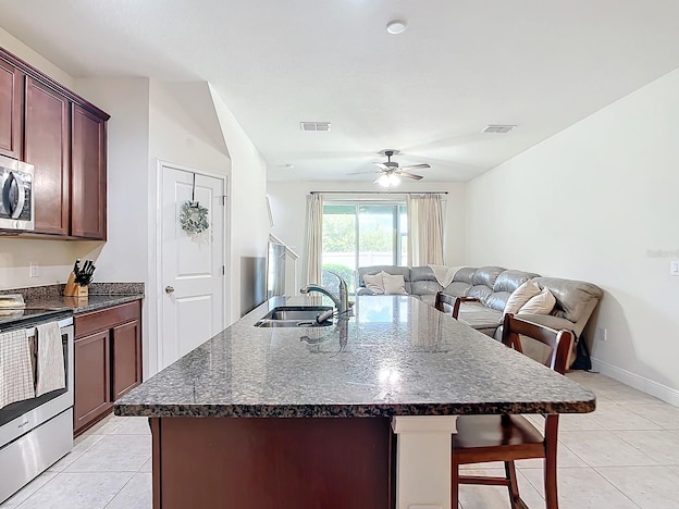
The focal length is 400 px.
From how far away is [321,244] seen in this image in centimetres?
774

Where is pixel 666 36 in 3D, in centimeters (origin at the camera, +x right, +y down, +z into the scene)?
(218, -145, 267)

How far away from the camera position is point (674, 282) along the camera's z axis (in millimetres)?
3153

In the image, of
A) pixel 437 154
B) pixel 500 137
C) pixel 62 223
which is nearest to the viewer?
pixel 62 223

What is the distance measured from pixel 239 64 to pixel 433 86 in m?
1.62

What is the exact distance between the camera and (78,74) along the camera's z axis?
331 cm

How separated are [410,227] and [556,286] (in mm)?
3776

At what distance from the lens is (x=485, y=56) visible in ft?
9.60

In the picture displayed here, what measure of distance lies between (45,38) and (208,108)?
47.8 inches

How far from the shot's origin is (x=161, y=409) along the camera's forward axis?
0.85 m

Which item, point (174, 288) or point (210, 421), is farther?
point (174, 288)

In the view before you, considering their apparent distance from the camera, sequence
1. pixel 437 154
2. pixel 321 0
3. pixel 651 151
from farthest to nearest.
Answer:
1. pixel 437 154
2. pixel 651 151
3. pixel 321 0

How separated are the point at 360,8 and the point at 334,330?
1909 millimetres

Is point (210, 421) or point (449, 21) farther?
point (449, 21)

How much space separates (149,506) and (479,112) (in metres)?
4.11

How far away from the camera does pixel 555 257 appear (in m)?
4.78

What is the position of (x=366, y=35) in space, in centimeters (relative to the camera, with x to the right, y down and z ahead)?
(18, -146, 267)

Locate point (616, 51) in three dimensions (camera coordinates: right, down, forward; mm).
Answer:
(1974, -1446, 2860)

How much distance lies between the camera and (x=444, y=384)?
98 centimetres

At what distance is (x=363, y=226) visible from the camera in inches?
313

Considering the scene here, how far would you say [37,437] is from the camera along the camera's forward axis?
7.03 feet

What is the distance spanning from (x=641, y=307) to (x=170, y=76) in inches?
176

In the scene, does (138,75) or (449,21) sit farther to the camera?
(138,75)
